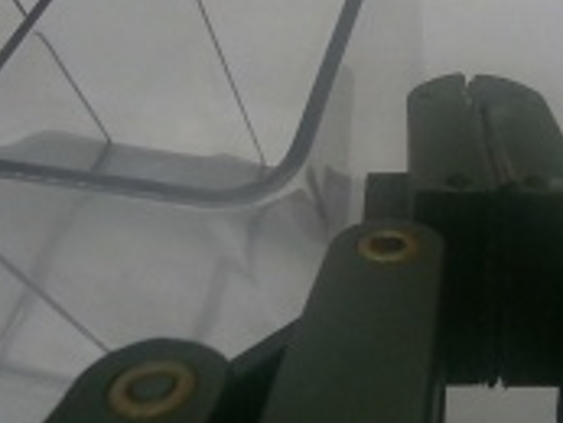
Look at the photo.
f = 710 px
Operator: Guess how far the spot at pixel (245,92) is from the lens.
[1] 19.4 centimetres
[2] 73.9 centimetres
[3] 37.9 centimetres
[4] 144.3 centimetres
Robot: [1]
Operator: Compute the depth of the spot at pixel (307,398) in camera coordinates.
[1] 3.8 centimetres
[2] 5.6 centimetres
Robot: [2]
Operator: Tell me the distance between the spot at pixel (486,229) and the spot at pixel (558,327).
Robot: 1.4 centimetres
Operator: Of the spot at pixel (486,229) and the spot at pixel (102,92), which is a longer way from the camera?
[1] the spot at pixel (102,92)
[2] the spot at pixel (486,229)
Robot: [1]
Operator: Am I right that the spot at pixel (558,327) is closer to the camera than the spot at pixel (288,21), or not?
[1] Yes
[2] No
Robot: [1]
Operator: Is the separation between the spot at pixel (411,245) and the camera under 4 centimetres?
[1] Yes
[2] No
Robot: [2]
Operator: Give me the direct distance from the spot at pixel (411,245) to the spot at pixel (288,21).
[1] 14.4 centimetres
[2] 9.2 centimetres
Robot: [1]
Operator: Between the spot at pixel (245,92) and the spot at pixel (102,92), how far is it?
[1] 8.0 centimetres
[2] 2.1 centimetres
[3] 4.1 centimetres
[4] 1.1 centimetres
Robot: [3]
